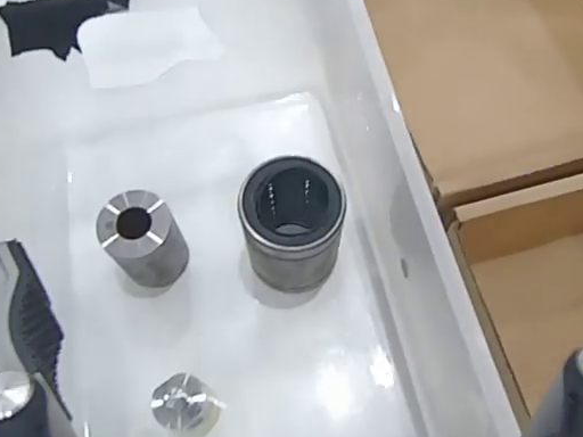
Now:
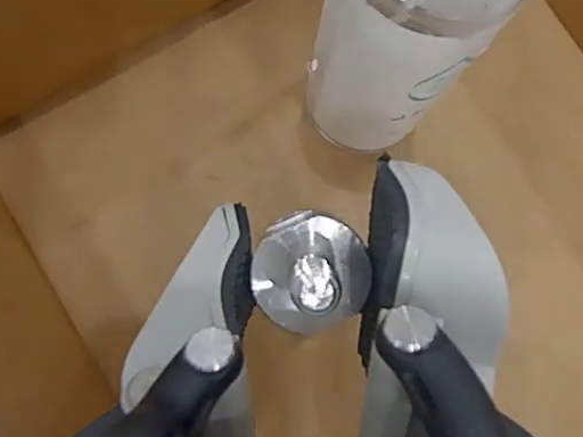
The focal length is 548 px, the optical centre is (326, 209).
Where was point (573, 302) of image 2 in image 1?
out of view
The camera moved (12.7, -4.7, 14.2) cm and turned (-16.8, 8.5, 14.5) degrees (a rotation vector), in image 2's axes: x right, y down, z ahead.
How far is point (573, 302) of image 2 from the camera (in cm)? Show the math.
Match in image 1: out of view, so can't triangulate
Depth ≈ 18.6 cm
